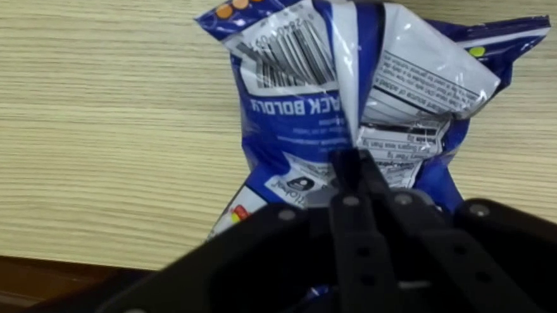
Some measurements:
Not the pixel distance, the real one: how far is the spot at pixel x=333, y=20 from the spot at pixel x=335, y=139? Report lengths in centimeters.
I get 4.0 centimeters.
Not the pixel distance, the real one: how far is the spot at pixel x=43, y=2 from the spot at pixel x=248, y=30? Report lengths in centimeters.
I get 20.4 centimeters.
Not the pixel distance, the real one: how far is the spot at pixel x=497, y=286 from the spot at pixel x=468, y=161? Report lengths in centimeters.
I get 23.0 centimeters.
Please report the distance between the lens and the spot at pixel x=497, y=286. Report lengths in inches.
I'd estimate 3.4 inches.
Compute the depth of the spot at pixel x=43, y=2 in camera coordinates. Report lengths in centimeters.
About 28.9 centimeters from the camera.
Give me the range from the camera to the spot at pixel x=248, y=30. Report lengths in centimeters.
Depth: 15.3 centimeters.
